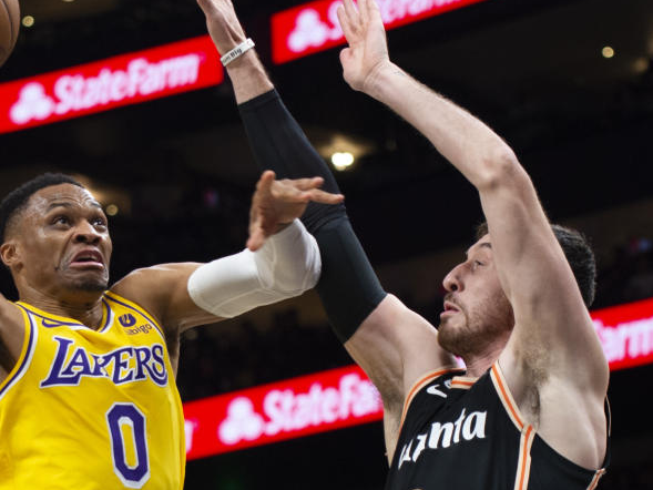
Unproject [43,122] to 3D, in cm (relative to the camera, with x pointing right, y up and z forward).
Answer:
(-369, 160, 1710)

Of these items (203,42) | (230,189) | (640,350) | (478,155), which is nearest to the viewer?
(478,155)

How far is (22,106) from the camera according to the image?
1720cm

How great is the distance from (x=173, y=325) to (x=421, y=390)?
2.79 feet

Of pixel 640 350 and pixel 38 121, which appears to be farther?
pixel 38 121

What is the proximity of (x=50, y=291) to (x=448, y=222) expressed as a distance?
12538 mm

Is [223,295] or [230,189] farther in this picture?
[230,189]

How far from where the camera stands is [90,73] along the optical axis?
17082 mm

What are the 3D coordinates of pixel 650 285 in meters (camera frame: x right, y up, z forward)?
(3.05, -0.38, 12.70)

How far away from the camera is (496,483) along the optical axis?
11.1 ft

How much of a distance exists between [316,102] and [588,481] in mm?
14668

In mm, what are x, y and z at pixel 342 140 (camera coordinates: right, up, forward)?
(227, 1541, 19521)

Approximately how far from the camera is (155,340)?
3965 mm

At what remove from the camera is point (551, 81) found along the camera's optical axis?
62.7 feet

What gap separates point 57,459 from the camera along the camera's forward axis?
3571 millimetres

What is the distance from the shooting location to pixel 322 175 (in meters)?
4.07

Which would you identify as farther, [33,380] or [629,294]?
[629,294]

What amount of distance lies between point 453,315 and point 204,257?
43.0 ft

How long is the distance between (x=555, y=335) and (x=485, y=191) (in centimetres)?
41

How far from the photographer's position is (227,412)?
553 inches

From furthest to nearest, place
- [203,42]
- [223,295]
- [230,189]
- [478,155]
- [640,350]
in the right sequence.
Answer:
[230,189], [203,42], [640,350], [223,295], [478,155]

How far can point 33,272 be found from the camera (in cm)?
396

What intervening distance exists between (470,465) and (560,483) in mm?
239
